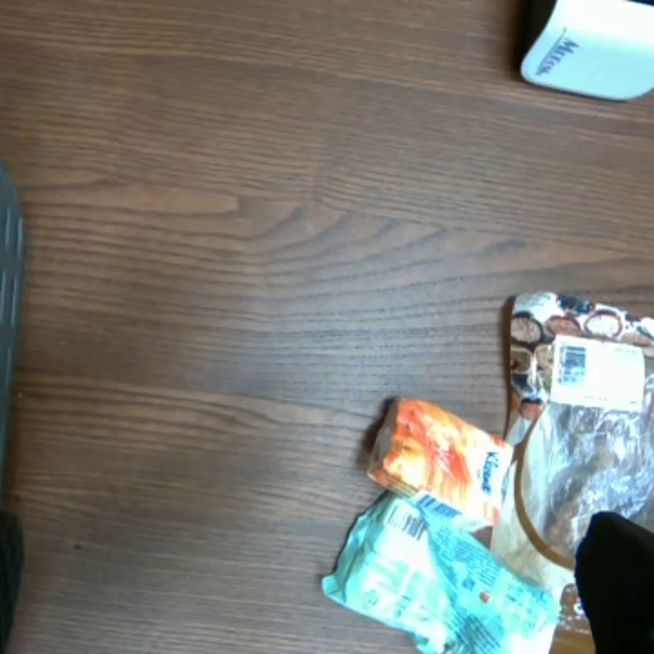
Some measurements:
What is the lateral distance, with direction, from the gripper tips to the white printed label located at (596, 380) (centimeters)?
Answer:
Just about 17.5 centimeters right.
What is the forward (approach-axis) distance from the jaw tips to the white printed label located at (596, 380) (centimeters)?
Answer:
Something like 22.3 centimeters.
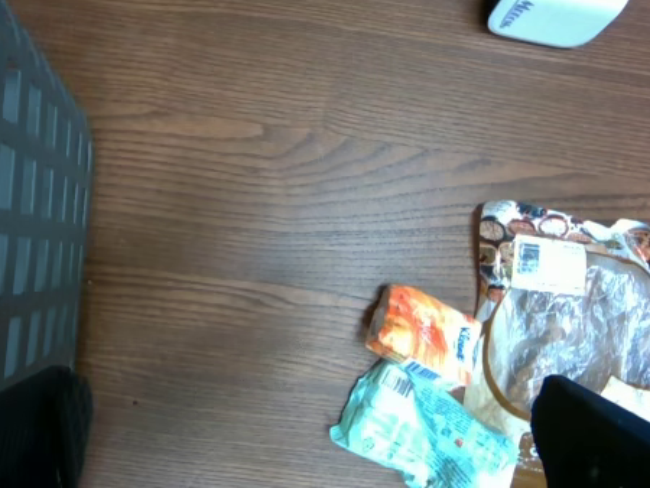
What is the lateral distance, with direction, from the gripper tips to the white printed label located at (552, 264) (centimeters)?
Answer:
Just about 17.9 centimeters right.
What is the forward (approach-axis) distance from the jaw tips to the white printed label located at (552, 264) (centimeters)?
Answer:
Something like 22.5 centimeters.
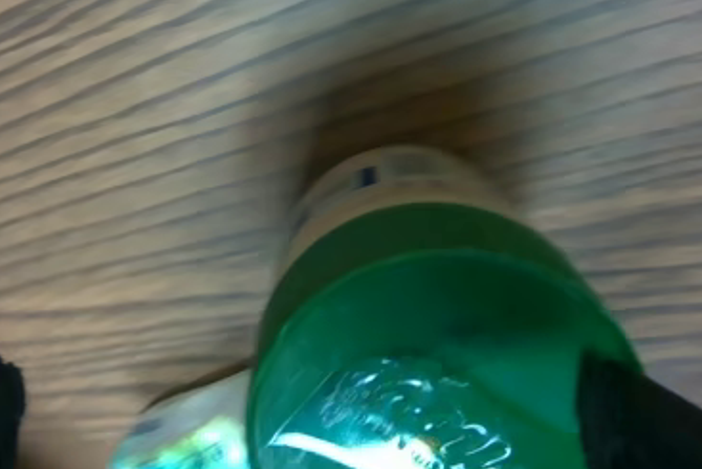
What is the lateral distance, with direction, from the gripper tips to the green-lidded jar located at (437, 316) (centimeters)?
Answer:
Just about 2.0 centimeters right.
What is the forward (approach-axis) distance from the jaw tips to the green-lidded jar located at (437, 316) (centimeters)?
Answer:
Something like 0.9 centimeters.
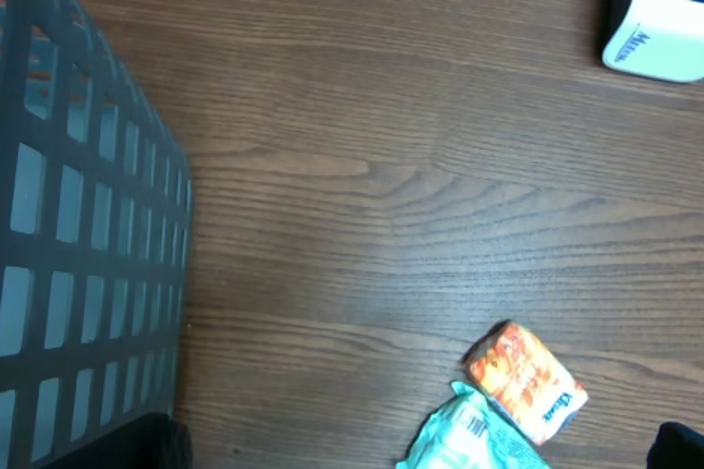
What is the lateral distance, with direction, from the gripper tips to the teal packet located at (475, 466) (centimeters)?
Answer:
Just about 4.2 centimeters right.
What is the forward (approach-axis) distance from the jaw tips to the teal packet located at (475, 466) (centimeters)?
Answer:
Something like 17.2 centimeters.
